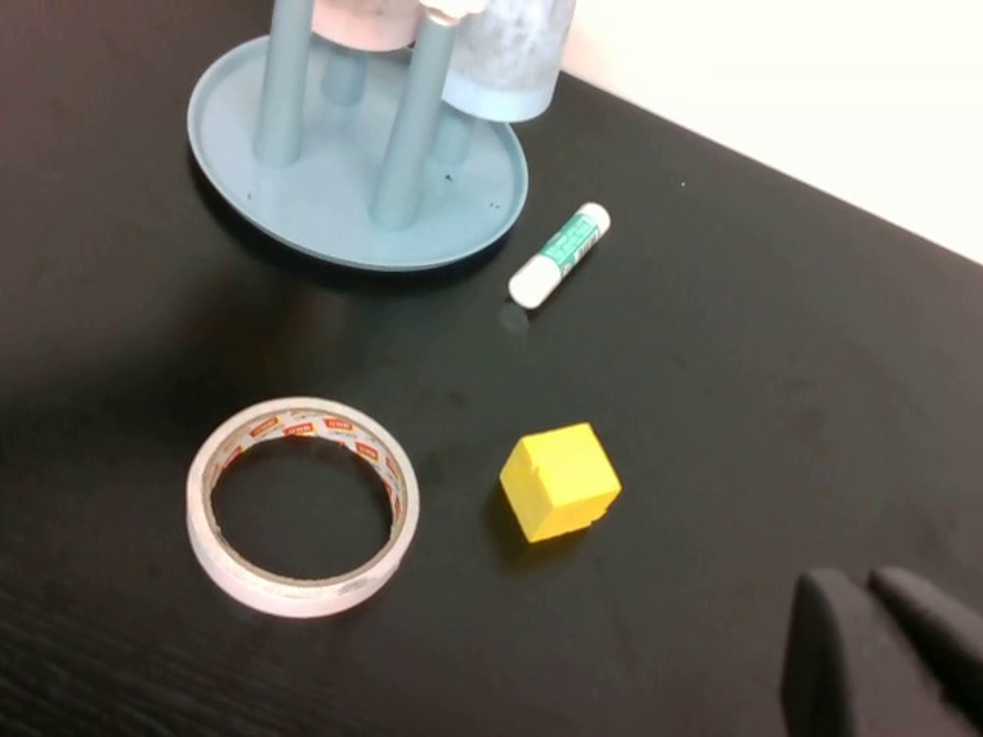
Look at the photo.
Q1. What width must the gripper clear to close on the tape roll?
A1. Width-wise, the tape roll comes in at 0.088 m.

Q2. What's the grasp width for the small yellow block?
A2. A gripper closing on the small yellow block needs an opening of about 0.047 m.

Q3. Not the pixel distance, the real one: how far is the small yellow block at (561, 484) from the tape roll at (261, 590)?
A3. A string stretched from the small yellow block at (561, 484) to the tape roll at (261, 590) would measure 0.125 m.

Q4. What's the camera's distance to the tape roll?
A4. Seen from the camera, the tape roll lies at a depth of 0.340 m.

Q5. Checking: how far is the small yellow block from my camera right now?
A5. The range from the camera to the small yellow block is 0.383 m.

